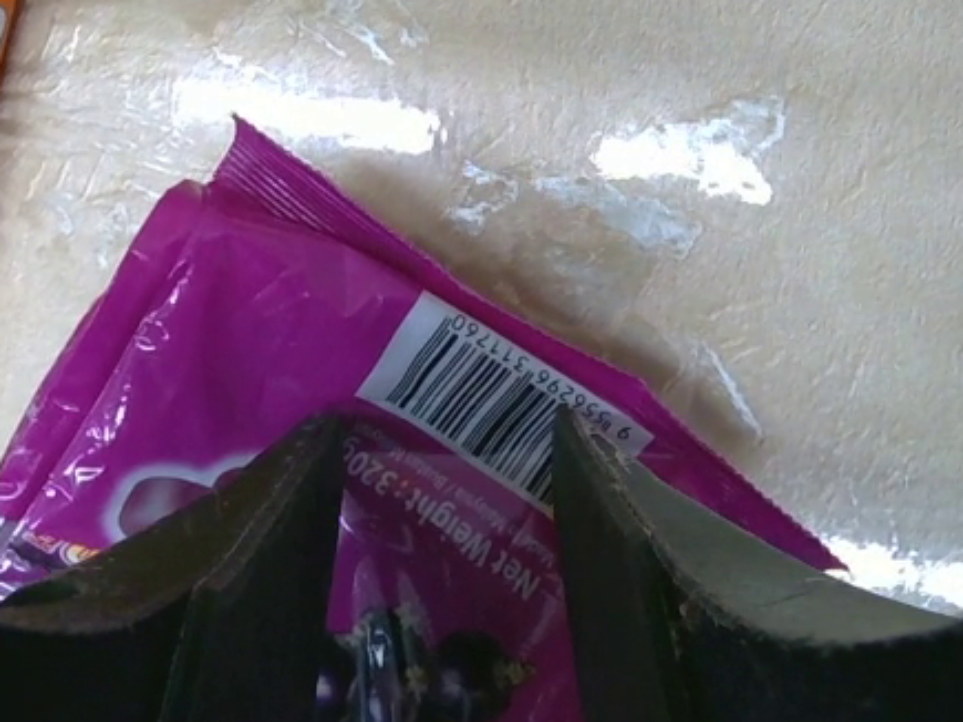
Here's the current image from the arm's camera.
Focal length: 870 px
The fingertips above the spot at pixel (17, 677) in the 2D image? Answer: yes
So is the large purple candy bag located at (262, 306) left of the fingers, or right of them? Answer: left
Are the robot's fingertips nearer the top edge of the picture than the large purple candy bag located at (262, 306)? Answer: no
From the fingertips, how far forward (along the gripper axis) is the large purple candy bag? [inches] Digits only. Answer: 0.4
